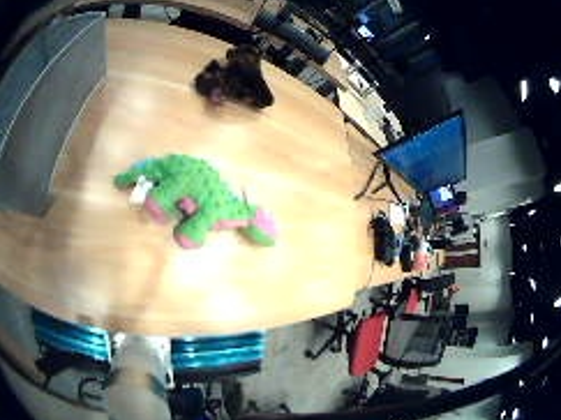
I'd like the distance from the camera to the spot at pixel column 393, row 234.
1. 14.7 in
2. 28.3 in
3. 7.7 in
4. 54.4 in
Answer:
2. 28.3 in
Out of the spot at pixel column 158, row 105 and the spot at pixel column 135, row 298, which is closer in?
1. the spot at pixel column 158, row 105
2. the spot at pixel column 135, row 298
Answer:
2. the spot at pixel column 135, row 298
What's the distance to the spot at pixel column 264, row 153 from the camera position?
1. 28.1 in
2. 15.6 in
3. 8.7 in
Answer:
2. 15.6 in
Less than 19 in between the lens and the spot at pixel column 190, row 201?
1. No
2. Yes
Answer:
2. Yes
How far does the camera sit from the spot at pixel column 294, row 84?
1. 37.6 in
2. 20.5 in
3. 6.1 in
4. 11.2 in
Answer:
2. 20.5 in
